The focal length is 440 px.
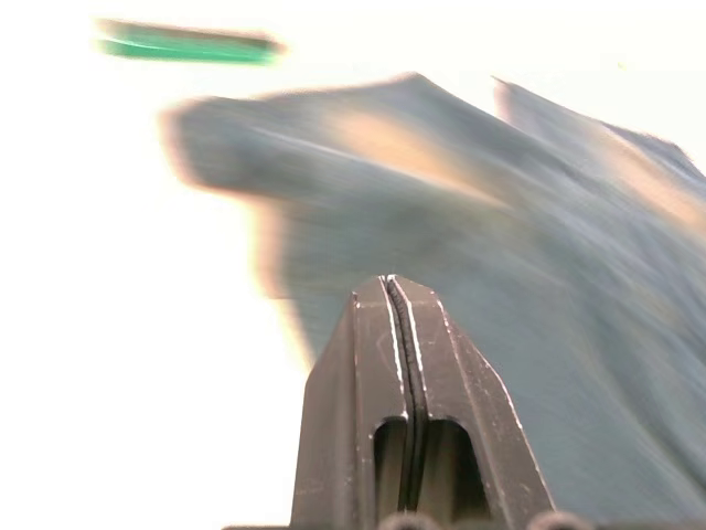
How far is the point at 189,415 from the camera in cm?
16.1

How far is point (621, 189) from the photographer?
13.98 inches

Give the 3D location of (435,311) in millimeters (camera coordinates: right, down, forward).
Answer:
(15, 9, 76)

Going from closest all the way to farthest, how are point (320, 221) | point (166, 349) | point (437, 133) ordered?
point (166, 349) < point (320, 221) < point (437, 133)

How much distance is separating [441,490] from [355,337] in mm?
26

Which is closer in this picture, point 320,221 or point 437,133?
point 320,221

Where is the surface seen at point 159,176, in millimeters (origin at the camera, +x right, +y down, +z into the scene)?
(-106, -47, 241)

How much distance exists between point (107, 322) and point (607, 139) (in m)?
0.447

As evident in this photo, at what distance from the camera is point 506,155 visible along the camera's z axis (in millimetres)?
345

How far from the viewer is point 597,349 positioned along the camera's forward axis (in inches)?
9.26

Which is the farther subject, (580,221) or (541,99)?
(541,99)

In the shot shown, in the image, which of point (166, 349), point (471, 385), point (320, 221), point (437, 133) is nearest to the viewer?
point (471, 385)

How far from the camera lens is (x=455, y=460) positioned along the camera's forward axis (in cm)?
6.0

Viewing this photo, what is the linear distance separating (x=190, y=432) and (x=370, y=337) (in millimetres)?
118

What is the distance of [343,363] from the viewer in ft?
0.224

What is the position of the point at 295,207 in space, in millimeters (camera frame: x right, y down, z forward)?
(-31, -30, 242)

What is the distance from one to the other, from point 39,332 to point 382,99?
0.292 metres

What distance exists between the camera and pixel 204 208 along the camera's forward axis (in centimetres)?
23.3

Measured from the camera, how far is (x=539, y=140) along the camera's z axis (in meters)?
0.381

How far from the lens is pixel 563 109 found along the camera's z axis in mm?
443

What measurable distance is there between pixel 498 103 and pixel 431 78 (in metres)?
0.069

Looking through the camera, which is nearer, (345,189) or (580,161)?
(345,189)
